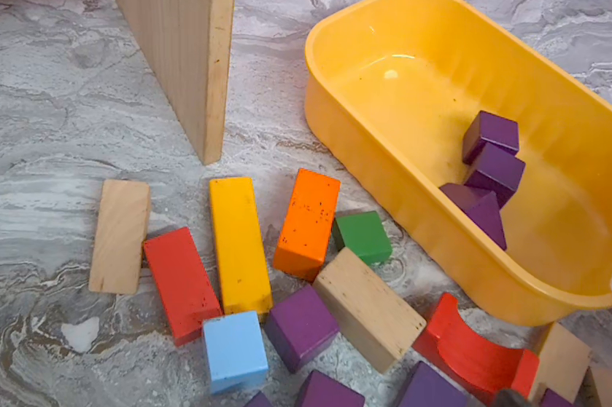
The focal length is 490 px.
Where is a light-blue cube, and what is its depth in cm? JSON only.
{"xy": [236, 356], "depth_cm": 25.5}
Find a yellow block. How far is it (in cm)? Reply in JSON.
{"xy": [246, 293], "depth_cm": 29.1}
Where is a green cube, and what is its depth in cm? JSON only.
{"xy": [358, 228], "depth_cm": 32.4}
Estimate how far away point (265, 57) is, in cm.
43.5
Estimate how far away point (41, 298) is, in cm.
29.2
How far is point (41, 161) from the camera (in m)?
0.350
